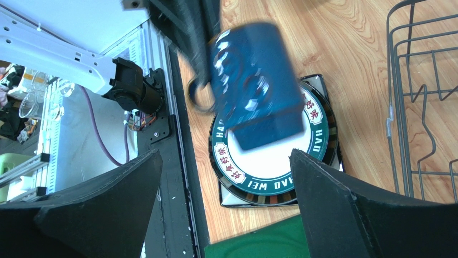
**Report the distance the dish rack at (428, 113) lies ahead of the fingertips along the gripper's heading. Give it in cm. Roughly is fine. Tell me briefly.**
14 cm forward.

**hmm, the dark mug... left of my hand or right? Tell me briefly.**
Easy: right.

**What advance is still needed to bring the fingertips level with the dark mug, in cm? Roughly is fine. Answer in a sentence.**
It's 3 cm.

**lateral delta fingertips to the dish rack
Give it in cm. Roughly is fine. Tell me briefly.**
About 29 cm to the right.

